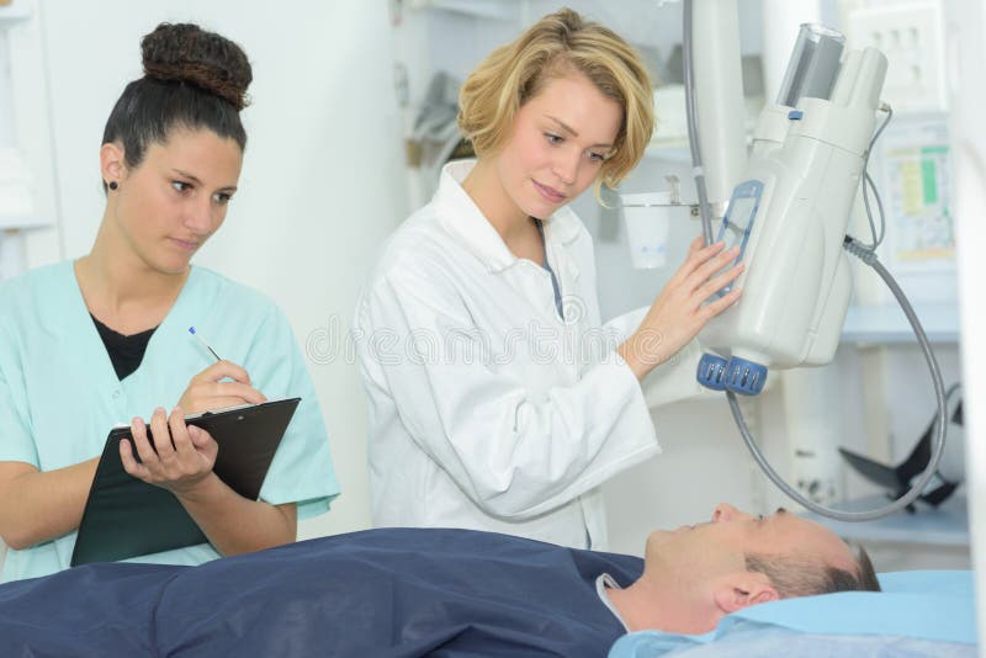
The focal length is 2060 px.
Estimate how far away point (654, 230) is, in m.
2.685
